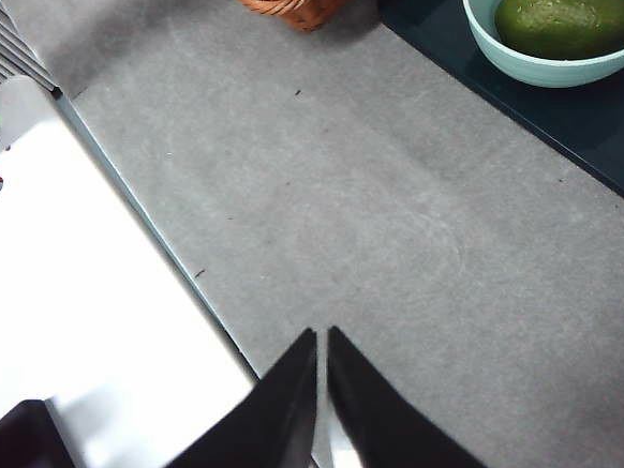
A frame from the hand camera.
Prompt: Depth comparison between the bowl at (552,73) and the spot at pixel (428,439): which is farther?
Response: The bowl at (552,73).

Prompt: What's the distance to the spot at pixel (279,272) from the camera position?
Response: 13.1 in.

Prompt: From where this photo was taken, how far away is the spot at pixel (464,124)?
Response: 13.0 in.

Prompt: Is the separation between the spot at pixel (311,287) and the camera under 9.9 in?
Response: Nope.

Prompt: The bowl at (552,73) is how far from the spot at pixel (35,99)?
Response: 17.1 in.

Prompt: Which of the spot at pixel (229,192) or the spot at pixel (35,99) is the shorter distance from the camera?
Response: The spot at pixel (229,192).

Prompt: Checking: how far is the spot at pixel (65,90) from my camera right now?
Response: 17.6 in.

